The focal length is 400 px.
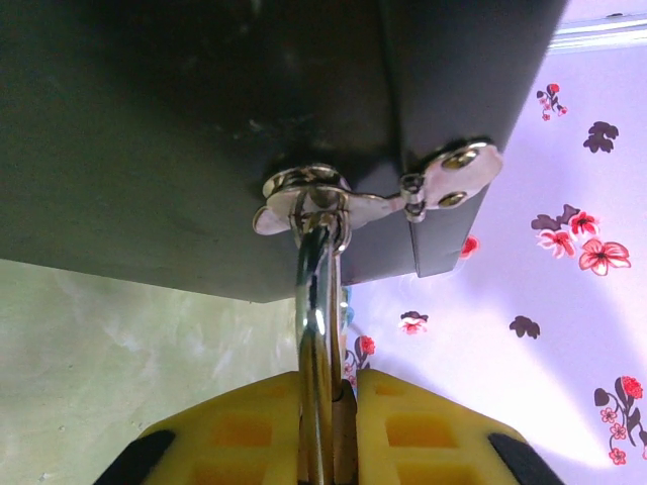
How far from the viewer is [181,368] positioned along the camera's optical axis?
0.620ft

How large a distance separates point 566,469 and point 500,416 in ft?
0.336

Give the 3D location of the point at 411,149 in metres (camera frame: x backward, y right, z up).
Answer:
(-0.063, 0.014, 0.015)

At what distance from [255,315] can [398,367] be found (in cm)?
41.7

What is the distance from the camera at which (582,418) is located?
555 millimetres

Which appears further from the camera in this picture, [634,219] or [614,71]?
[614,71]

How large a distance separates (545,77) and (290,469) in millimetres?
804

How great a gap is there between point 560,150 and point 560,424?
426 millimetres

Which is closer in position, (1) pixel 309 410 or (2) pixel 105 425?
(1) pixel 309 410

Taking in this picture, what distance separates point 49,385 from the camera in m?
0.122

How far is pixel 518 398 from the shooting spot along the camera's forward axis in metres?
0.578

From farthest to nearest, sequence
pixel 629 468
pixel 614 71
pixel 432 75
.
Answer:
pixel 614 71
pixel 629 468
pixel 432 75

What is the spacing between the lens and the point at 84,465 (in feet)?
0.442

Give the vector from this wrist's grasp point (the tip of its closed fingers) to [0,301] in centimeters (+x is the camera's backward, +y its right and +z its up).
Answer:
(-1.3, -9.0, 1.3)

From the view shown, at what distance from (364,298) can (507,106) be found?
0.618 m

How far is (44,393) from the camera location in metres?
0.121

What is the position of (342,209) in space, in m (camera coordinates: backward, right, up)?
(-0.071, 0.003, 0.006)

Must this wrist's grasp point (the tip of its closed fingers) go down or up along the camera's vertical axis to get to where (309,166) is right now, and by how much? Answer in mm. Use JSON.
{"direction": "up", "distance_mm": 42}

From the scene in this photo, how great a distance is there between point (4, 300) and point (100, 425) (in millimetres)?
60

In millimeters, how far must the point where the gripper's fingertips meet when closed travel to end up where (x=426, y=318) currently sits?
570

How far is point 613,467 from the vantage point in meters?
0.535

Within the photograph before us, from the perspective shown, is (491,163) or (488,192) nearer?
(491,163)

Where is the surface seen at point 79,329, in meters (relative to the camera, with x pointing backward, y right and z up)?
(-0.133, -0.082, -0.030)

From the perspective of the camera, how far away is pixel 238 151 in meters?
0.061

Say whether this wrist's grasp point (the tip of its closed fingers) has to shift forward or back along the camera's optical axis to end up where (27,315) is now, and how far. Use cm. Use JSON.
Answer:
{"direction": "forward", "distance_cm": 2.0}

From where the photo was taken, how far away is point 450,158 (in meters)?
0.063

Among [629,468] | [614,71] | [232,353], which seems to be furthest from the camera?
[614,71]
